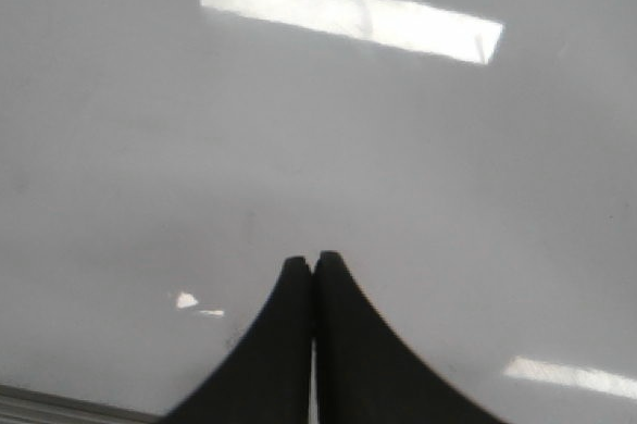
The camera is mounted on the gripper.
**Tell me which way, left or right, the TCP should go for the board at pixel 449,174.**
right

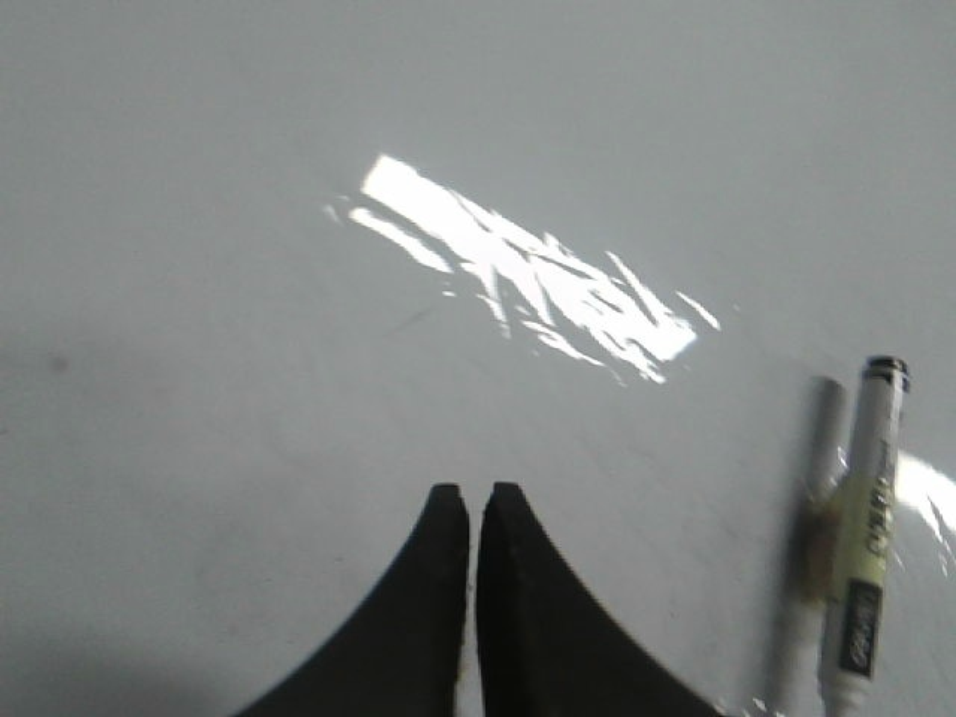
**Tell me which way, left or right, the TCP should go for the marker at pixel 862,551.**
right

